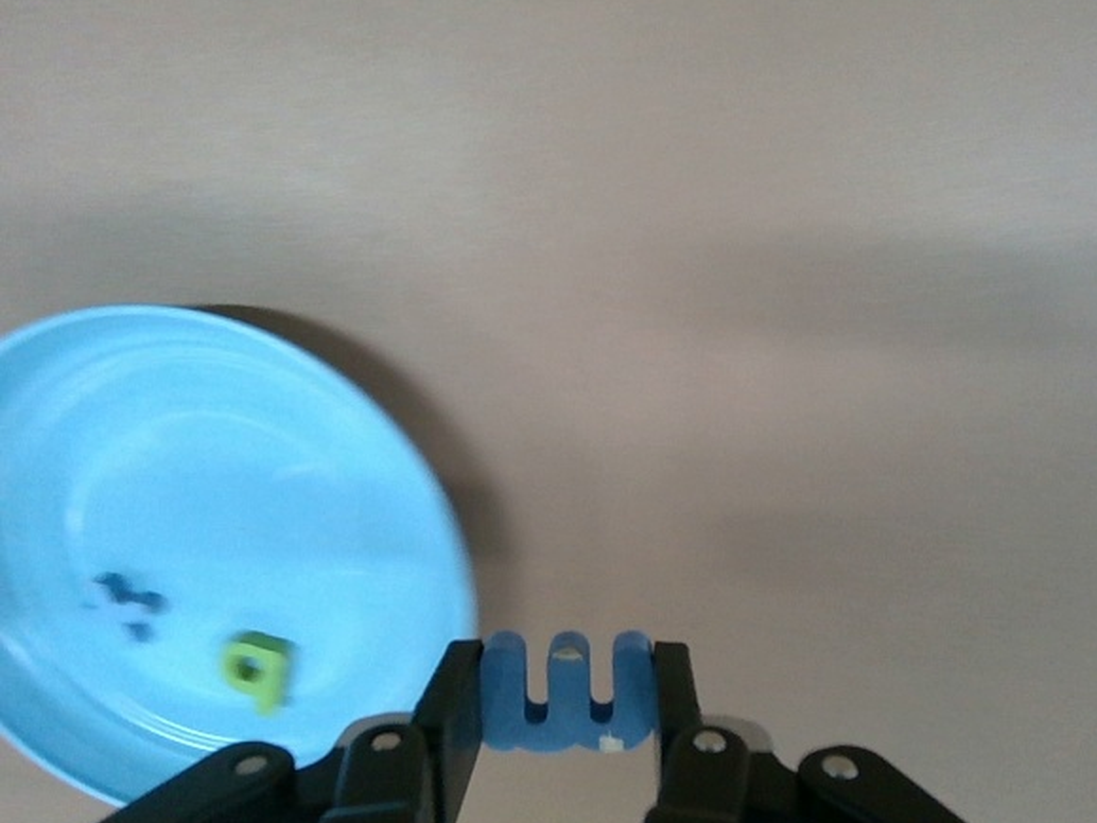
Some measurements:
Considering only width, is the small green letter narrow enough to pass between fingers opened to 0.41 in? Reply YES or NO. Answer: NO.
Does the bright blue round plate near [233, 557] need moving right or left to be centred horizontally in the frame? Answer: Right.
